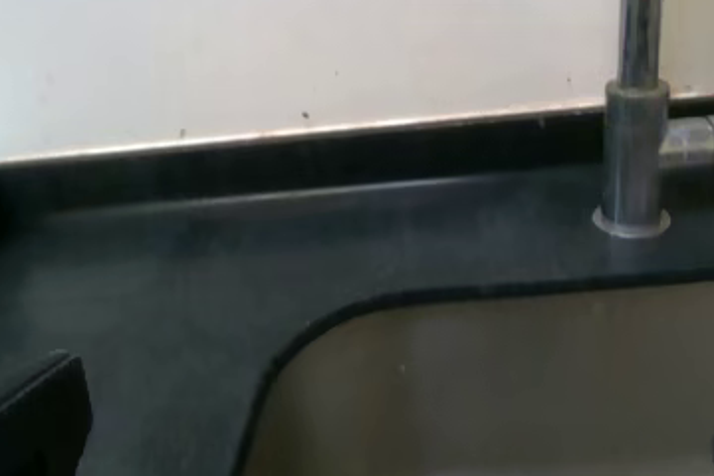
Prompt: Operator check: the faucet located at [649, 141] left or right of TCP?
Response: Right.

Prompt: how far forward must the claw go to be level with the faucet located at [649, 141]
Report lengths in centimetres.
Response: 28.5 centimetres.

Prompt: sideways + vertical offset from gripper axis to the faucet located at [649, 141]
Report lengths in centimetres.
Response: Right: 14.3 centimetres; down: 9.0 centimetres.

